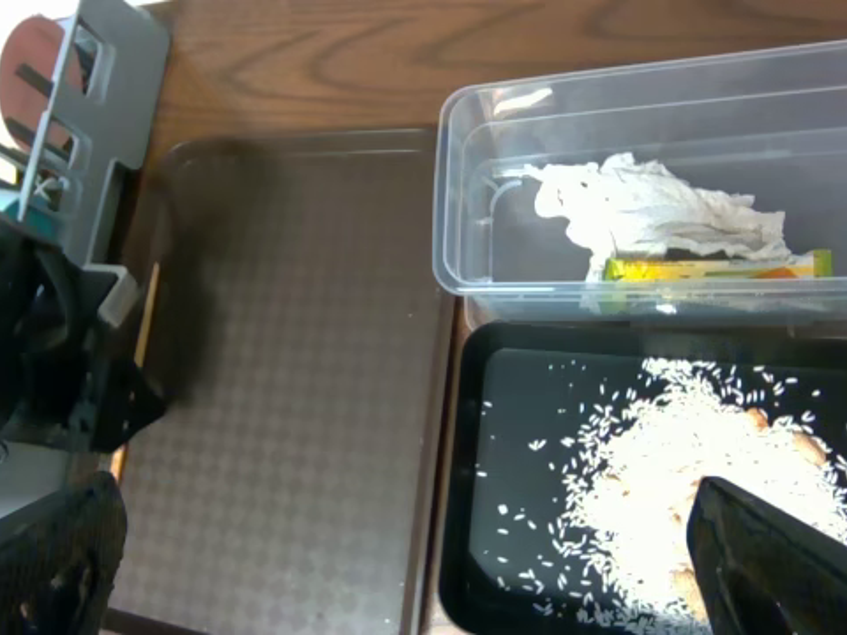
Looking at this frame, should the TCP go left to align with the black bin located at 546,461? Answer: no
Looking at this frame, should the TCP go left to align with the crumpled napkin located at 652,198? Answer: no
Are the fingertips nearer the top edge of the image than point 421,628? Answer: Yes.
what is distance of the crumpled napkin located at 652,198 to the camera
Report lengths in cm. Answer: The depth is 37.5 cm.
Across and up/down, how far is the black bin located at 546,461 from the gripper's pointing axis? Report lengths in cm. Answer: Move 9.5 cm right and 17.1 cm down.
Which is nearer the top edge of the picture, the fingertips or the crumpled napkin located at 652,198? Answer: The crumpled napkin located at 652,198 is nearer the top of the picture than the fingertips.
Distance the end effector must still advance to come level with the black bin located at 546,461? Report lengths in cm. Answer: Estimated 23.0 cm.
